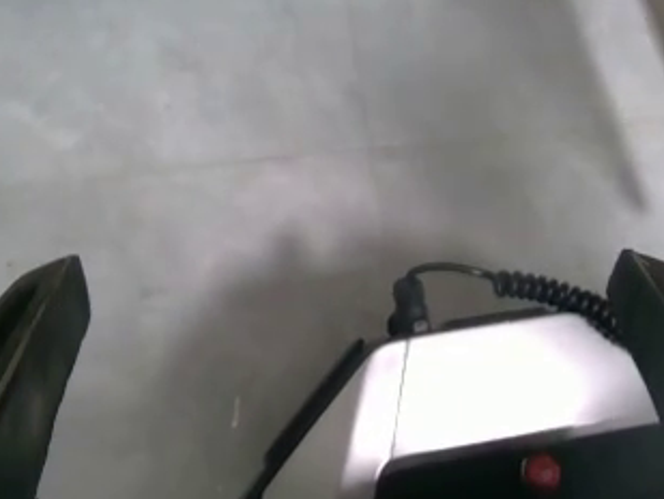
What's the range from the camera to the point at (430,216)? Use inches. The depth is 32.9 in.
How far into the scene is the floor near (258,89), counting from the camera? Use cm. Somewhere near 82.5 cm.
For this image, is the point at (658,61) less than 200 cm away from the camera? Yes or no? yes
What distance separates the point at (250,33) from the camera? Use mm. Close to 832 mm.
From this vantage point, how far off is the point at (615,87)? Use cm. Somewhere near 90.0 cm.
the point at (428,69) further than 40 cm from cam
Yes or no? yes
